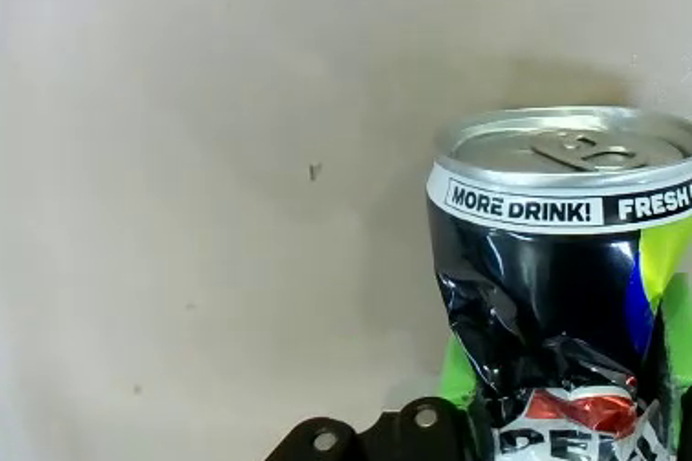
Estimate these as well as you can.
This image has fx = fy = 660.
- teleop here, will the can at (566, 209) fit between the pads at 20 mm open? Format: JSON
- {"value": false}
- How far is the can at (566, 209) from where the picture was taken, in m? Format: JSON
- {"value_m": 0.105}
